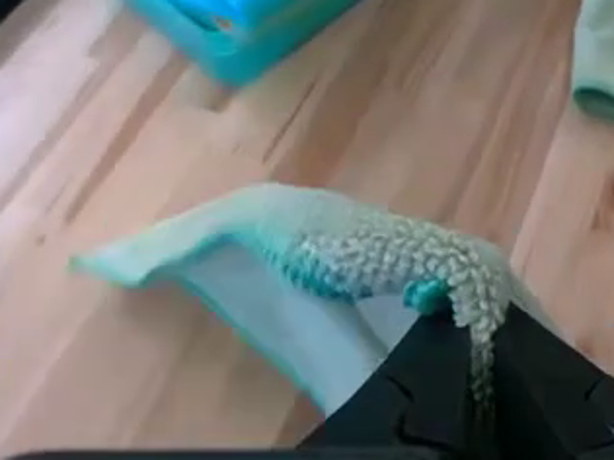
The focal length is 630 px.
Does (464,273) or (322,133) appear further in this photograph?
(322,133)

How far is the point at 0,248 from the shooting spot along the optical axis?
1.401 ft

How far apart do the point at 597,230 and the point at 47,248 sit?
0.354 m

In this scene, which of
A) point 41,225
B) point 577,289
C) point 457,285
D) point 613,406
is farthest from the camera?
point 41,225

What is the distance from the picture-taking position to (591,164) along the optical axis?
0.424 metres

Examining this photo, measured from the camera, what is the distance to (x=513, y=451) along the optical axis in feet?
0.253

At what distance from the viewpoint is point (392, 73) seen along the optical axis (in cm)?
46.8

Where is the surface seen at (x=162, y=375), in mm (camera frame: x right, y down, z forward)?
(-80, 83, 385)

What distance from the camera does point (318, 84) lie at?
46.7 centimetres

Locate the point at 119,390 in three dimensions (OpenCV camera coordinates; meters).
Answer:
(-0.103, 0.091, 0.384)

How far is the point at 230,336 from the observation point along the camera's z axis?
392 mm

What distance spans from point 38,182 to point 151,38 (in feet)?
0.441

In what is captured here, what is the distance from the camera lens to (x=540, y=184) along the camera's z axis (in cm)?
42.0

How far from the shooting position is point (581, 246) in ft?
1.307

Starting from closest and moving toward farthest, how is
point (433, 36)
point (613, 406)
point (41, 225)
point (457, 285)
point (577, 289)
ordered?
1. point (613, 406)
2. point (457, 285)
3. point (577, 289)
4. point (41, 225)
5. point (433, 36)

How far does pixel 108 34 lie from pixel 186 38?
0.231 feet

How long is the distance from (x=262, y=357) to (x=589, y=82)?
295 millimetres

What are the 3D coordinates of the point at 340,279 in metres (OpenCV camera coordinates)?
(0.006, 0.008, 0.104)

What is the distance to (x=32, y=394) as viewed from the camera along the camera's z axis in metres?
0.387

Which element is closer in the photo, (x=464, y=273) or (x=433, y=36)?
(x=464, y=273)

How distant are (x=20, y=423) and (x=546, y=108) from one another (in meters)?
0.392
